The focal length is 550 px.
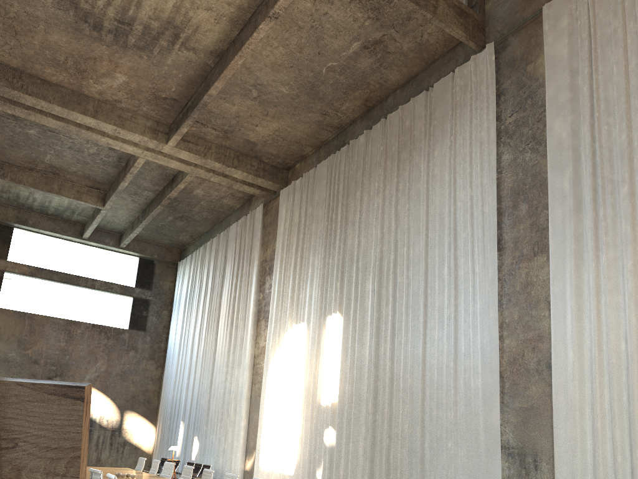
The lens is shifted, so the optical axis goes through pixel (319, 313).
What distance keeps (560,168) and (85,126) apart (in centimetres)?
1135

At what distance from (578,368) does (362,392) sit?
4671mm

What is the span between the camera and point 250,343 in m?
15.8

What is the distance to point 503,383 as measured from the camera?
27.5 feet

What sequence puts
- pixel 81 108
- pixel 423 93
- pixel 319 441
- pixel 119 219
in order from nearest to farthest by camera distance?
pixel 423 93 → pixel 319 441 → pixel 81 108 → pixel 119 219

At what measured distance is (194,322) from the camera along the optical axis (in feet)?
65.6

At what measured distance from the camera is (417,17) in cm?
1021

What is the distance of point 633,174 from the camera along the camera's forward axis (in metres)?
7.14

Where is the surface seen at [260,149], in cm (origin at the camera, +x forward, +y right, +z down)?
(1514, -163, -454)

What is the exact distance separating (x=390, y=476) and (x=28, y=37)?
11507mm

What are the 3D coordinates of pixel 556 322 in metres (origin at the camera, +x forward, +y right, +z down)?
(7.62, 3.31, 0.13)

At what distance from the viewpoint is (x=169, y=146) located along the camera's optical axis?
14.3 meters

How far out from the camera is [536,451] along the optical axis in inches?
304

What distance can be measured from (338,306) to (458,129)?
443cm

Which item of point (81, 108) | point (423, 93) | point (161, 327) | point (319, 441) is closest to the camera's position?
point (423, 93)

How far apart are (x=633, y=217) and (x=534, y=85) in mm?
3249

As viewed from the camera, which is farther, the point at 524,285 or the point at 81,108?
the point at 81,108

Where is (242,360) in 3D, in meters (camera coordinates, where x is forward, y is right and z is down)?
(15.97, -2.24, 1.38)

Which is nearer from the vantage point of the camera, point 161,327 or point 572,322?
point 572,322

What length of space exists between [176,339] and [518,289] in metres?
15.7

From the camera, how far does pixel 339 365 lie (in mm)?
11929

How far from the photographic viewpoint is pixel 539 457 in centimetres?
765

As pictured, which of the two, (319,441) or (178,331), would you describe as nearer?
(319,441)
